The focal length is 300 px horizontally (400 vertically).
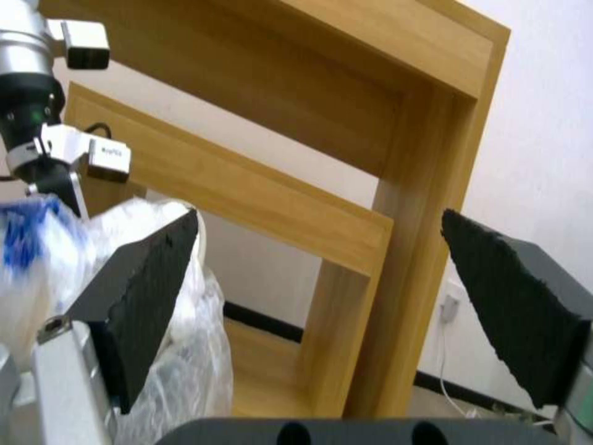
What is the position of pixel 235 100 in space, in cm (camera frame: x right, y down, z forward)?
(-16.9, -25.3, 81.8)

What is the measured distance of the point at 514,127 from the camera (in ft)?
3.96

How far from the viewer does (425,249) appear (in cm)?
58.4

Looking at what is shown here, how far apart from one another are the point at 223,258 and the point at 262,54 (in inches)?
25.16

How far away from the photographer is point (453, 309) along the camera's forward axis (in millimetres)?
1298

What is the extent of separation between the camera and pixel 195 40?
2.578 feet

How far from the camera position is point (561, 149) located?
4.044 feet

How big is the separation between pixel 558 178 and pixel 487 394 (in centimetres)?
76.9

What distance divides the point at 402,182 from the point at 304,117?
0.970 feet

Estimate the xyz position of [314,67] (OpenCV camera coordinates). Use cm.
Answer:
(4.4, -31.7, 81.0)

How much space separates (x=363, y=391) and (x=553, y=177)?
1.15 metres

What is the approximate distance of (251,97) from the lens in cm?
81.8

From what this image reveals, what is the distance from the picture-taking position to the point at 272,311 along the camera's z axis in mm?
1251

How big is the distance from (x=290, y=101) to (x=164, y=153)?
412 millimetres

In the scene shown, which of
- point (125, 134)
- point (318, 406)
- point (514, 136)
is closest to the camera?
point (125, 134)

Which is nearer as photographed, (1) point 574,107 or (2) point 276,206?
(2) point 276,206

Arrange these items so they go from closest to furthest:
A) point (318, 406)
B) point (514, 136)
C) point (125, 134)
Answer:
point (125, 134) < point (318, 406) < point (514, 136)

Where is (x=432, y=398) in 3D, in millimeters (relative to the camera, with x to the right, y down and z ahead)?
(567, 552, 1253)

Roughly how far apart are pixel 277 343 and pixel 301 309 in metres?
0.30

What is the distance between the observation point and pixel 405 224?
0.67 m

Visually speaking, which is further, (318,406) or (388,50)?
(318,406)

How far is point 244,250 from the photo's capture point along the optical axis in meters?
1.22

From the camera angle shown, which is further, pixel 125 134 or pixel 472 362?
pixel 472 362
